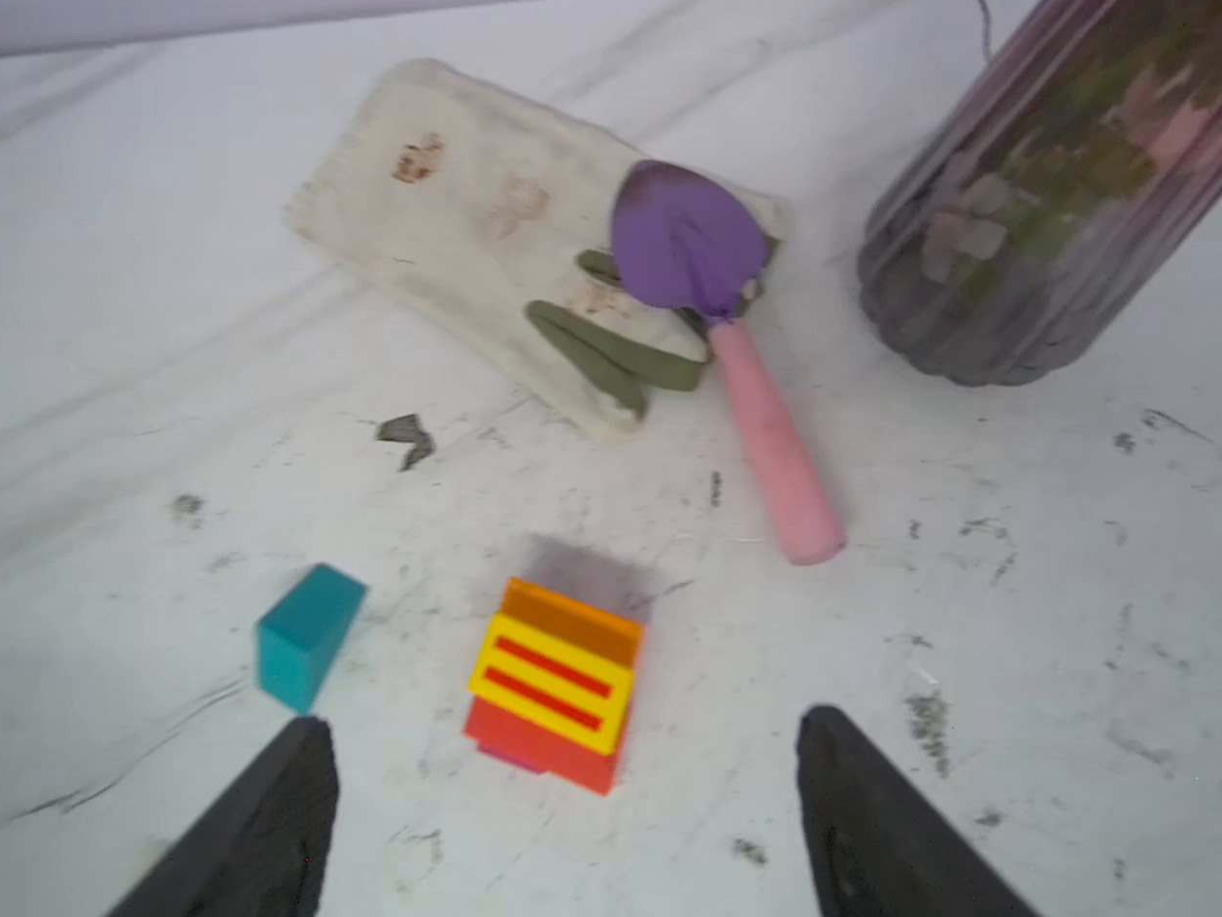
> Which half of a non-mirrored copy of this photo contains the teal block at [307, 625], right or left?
Left
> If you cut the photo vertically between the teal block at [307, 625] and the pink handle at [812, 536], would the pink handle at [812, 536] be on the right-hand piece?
Yes
